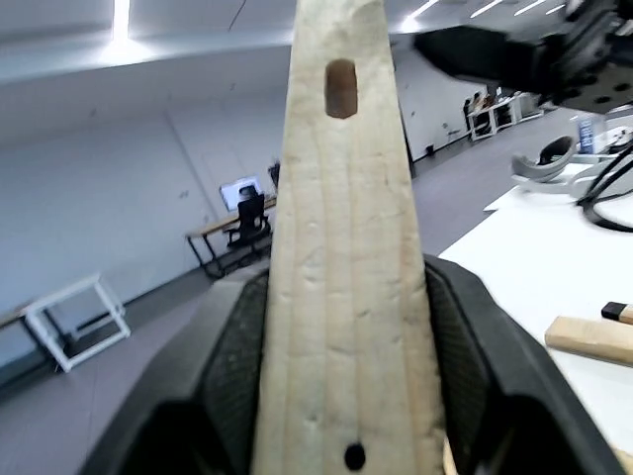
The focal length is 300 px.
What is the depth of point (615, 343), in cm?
29.8
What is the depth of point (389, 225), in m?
0.08
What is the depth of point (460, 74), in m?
0.19
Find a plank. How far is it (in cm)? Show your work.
Location: (605, 340)
Edge pixels: (587, 355), (594, 321)
Size in pixels = √((594 - 587)² + (355 - 321)²) = 35 px
True size ≈ 3.9 cm
Depth = focal length · true size / size in pixels = 300 · 3.9 / 35 = 33.4 cm
